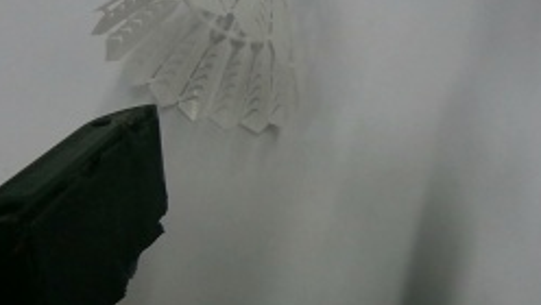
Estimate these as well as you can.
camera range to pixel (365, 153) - 0.16 m
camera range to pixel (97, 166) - 0.08 m
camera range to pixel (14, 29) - 0.20 m
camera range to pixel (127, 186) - 0.08 m
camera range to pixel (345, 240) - 0.16 m
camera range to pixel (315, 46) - 0.17 m
